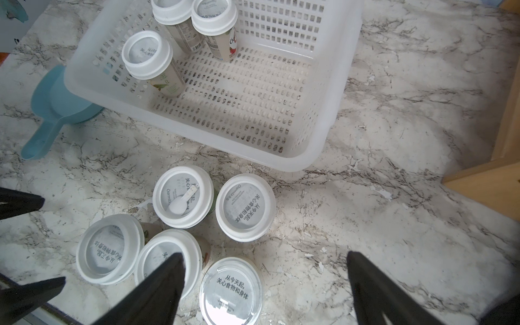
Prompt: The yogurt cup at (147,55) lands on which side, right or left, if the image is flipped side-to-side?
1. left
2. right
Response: 2

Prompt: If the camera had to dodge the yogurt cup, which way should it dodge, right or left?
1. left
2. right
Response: 2

